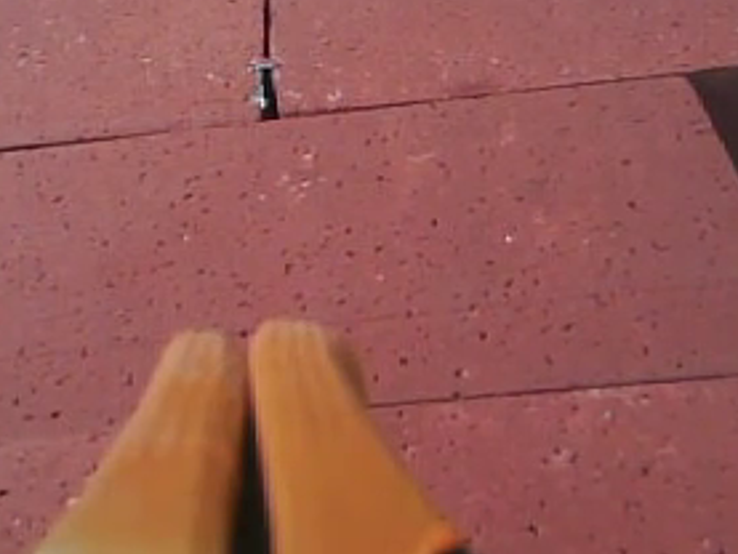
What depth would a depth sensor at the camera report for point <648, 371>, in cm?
I'd say 30.8 centimetres.
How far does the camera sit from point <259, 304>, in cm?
Depth: 33.4 centimetres.
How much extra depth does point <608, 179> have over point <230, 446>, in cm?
That's about 26.4 centimetres.
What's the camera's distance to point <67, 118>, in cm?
40.8 centimetres from the camera.
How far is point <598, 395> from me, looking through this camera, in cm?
Its depth is about 30.4 centimetres.
